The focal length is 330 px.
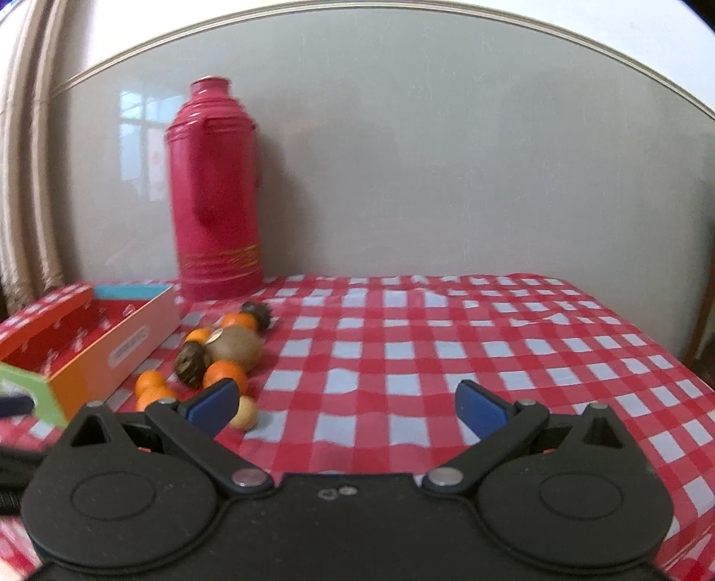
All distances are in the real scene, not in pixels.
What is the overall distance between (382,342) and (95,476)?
340 mm

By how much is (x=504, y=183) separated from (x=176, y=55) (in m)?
0.72

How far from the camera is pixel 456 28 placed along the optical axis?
445 mm

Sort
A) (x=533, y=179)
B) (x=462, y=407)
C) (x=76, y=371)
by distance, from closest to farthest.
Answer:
(x=462, y=407), (x=76, y=371), (x=533, y=179)

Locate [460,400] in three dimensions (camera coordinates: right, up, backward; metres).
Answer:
(0.046, -0.040, -0.128)

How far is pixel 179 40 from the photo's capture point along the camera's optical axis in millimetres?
469

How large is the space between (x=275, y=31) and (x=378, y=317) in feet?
1.87

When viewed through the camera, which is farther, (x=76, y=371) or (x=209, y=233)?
(x=209, y=233)

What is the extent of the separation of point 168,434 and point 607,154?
81.9 centimetres

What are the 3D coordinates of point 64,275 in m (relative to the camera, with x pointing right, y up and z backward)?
(-0.782, 0.077, -0.666)

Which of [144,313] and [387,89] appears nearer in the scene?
[144,313]

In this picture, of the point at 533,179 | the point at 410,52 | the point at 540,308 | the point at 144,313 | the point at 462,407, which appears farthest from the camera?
the point at 533,179

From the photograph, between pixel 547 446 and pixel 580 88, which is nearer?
pixel 547 446

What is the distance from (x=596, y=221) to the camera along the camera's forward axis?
21.75 inches

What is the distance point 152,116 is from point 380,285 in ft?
1.95

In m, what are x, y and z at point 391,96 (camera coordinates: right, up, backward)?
(0.077, 0.370, -0.511)

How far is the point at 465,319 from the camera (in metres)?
0.42

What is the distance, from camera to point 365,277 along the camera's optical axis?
2.062ft

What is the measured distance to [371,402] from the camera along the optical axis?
0.27 meters

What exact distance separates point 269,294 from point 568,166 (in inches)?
24.66

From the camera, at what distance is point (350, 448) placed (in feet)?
0.73

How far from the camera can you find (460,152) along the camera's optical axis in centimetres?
53.8

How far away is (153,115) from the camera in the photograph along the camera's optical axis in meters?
0.53
